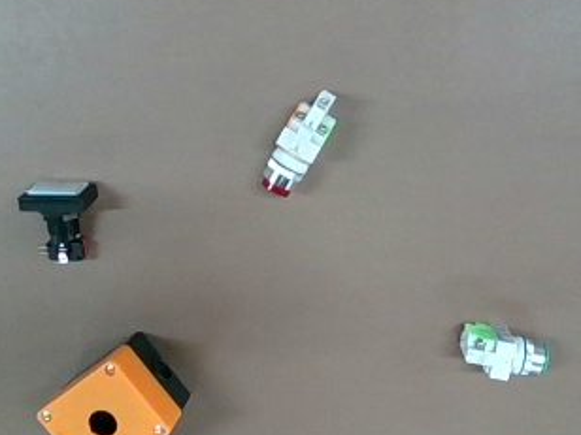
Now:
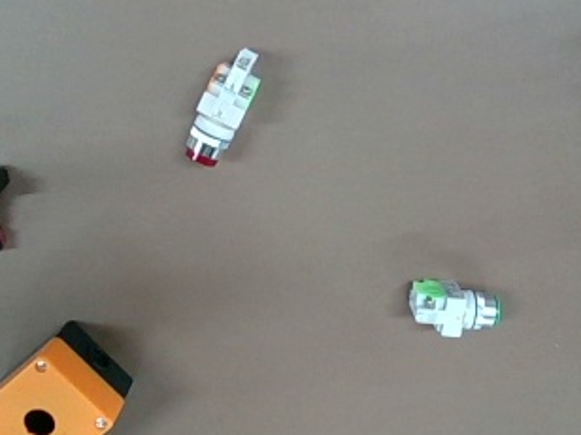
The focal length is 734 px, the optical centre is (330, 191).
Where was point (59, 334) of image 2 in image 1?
[128, 342]
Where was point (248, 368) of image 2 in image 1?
[300, 392]
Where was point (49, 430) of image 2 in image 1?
[111, 432]
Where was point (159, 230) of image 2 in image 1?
[230, 253]
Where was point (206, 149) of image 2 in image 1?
[281, 180]
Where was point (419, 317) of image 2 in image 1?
[469, 357]
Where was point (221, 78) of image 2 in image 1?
[301, 115]
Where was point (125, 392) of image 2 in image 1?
[183, 404]
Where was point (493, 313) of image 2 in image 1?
[541, 361]
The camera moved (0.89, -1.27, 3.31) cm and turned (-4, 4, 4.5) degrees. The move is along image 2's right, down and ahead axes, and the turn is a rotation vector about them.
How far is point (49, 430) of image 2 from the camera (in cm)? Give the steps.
Same point in image 1: (111, 432)
Lens distortion: small
Without the rotation = (111, 432) rotated by (4, -4, -4.5) degrees = (77, 399)
Shift in y = 399 - 430 = -31 px
Pixels from centre = 399 - 191 = 208 px
Depth = (focal length * move down - pixels from centre * move ahead) / shift = (734 * (-1.27) - 208 * 3.31) / (-31) = (-932.18 - 688.48) / (-31) = -1620.66 / (-31) = 52.3 cm
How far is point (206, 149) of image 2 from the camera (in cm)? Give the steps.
Same point in image 1: (281, 180)
Lens distortion: small
Without the rotation = (281, 180) rotated by (4, -4, -4.5) degrees = (226, 134)
Shift in x = 226 - 206 = 20 px
Pixels from centre = 226 - 330 = -104 px
Depth = (focal length * move right - pixels from centre * move ahead) / shift = (734 * 0.89 - (-104) * 3.31) / 20 = (653.26 - (-344.24)) / 20 = 997.5 / 20 = 49.9 cm
